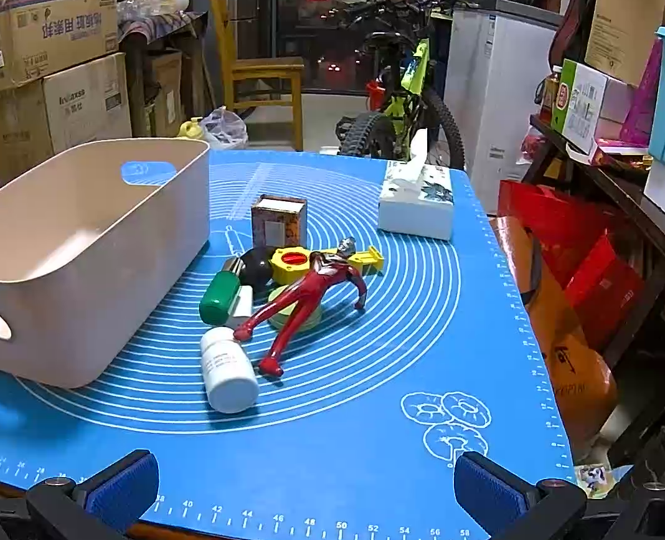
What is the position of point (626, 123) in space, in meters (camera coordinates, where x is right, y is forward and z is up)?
(0.656, 0.867, 0.360)

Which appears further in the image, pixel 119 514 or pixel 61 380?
pixel 61 380

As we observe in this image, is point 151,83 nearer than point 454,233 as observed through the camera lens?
No

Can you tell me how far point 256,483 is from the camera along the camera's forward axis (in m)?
0.277

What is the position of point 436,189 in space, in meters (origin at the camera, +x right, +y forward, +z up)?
(0.127, 0.560, 0.101)

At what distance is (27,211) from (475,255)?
1.711 feet

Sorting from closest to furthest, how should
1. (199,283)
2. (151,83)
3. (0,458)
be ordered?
1. (0,458)
2. (199,283)
3. (151,83)

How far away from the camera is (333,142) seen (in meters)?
2.367

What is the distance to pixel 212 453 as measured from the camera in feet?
0.968

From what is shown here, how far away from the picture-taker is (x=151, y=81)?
1495mm

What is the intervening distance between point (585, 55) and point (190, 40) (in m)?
1.507

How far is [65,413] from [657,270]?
2.946ft

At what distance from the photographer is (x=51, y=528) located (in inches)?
2.46

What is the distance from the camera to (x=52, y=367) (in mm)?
306

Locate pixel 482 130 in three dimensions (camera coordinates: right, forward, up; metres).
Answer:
(0.527, 1.553, 0.509)

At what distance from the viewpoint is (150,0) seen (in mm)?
1267

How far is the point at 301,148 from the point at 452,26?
3.073 feet

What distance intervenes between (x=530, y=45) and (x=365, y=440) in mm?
1516

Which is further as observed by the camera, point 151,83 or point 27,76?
point 151,83

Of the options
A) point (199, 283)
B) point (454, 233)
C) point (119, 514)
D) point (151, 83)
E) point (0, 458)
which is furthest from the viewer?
point (151, 83)

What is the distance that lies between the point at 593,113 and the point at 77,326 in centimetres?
113.5

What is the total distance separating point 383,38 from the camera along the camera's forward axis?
0.988 metres

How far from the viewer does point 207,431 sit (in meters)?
0.310
